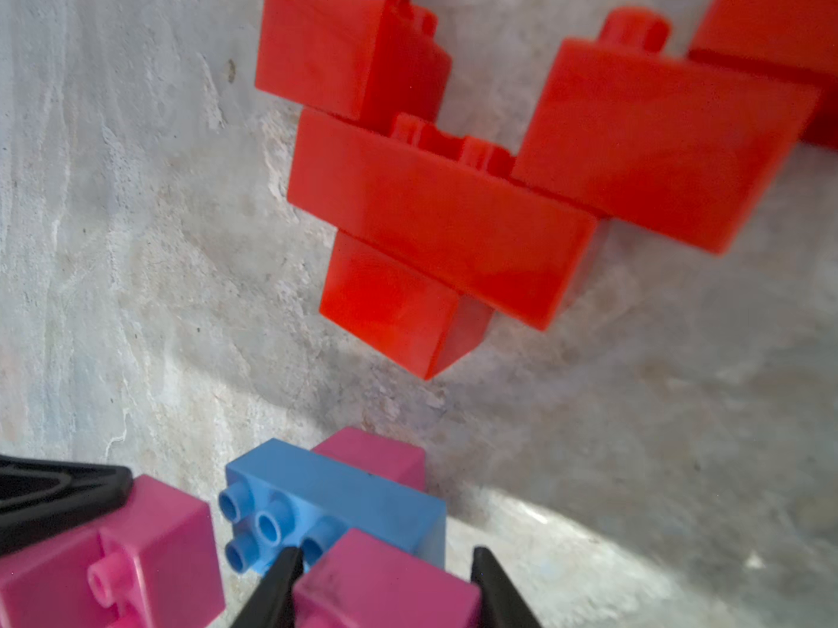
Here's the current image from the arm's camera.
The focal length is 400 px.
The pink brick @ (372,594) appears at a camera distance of eight centimetres.
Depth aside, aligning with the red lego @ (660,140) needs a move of four centimetres to the right and nine centimetres up.
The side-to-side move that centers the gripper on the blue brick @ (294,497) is three centimetres to the left.
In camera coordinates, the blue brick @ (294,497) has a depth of ten centimetres.
